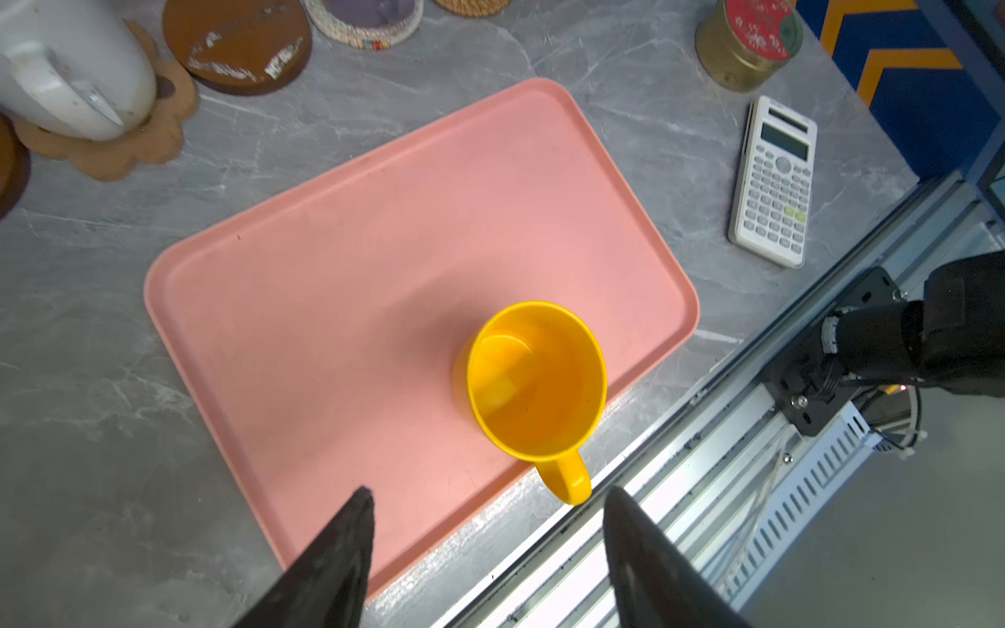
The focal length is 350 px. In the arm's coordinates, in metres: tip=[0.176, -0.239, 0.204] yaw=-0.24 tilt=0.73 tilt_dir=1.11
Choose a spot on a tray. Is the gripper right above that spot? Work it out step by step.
Tray: at (319, 306)
Spot straight below the gripper: (440, 440)
Error right in the image ≈ -0.094 m
Error up in the image ≈ 0.094 m
Image right, in the arm's axes = (cos(yaw), sin(yaw)) = (cos(-0.24), sin(-0.24)) = (0.971, -0.238)
Image up, in the arm's axes = (-sin(yaw), cos(yaw)) = (0.238, 0.971)
Move = error right · image right + error up · image up = -0.094 · (0.971, -0.238) + 0.094 · (0.238, 0.971) = (-0.069, 0.114) m
New position = tip + move = (0.176, -0.239) + (-0.069, 0.114) = (0.107, -0.125) m
Length of the move = √((-0.069)² + 0.114²) = 0.133 m
Lined up (within 0.02 m)? 0.133 ≥ 0.02, so no
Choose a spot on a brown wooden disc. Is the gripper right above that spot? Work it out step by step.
Brown wooden disc: at (238, 42)
Spot straight below the gripper: (440, 440)
Error right in the image ≈ -0.174 m
Error up in the image ≈ 0.297 m
Image right, in the arm's axes = (cos(yaw), sin(yaw)) = (cos(-0.24), sin(-0.24)) = (0.971, -0.238)
Image up, in the arm's axes = (-sin(yaw), cos(yaw)) = (0.238, 0.971)
Move = error right · image right + error up · image up = -0.174 · (0.971, -0.238) + 0.297 · (0.238, 0.971) = (-0.098, 0.330) m
New position = tip + move = (0.176, -0.239) + (-0.098, 0.330) = (0.078, 0.091) m
Length of the move = √((-0.098)² + 0.330²) = 0.344 m
Lined up (within 0.02 m)? 0.344 ≥ 0.02, so no
